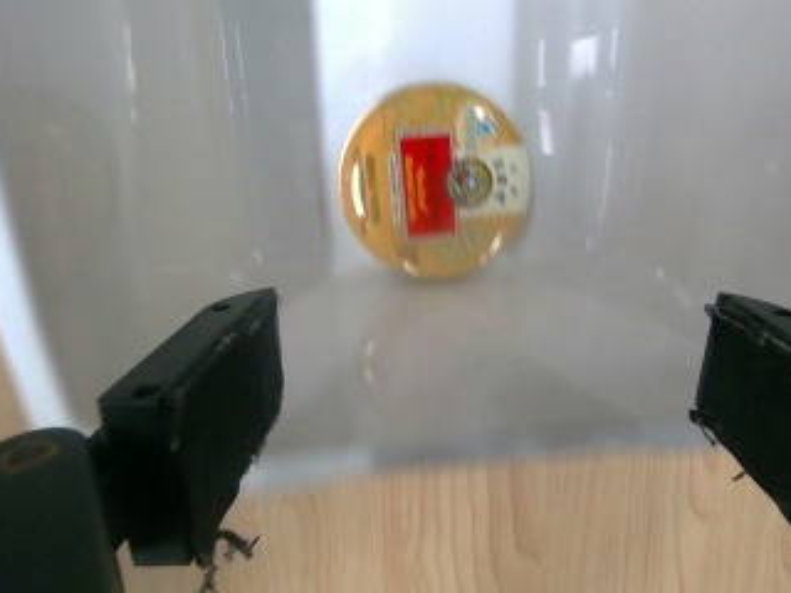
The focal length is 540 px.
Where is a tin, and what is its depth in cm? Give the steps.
Position in the image: (433, 179)
Opposite edges: (367, 112), (501, 246)
Apparent span = √((501 − 367)² + (246 − 112)²) = 190 px
Physical span ≈ 7.2 cm
Depth = focal length × physical span ÷ apparent span = 540 × 7.2 ÷ 190 = 20.5 cm
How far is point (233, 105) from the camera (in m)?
0.203
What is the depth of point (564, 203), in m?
0.230
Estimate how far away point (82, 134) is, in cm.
19.9
